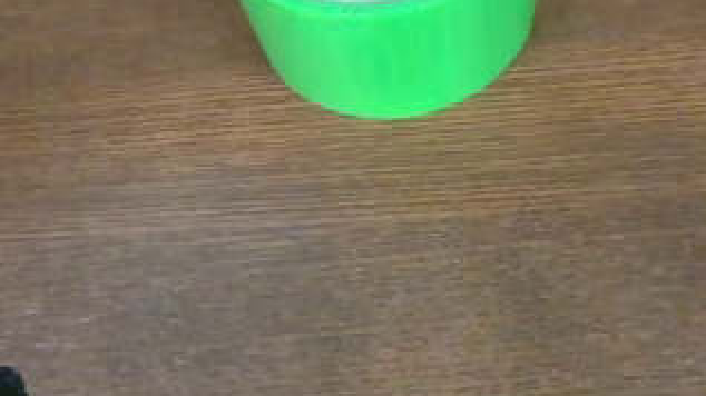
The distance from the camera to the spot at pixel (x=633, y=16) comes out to 21 cm.
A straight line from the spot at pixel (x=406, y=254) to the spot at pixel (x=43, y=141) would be 12 cm long.
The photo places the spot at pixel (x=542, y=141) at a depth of 20 cm.
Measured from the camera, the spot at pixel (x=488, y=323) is 18 cm away.
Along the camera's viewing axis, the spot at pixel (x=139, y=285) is 20 cm out.
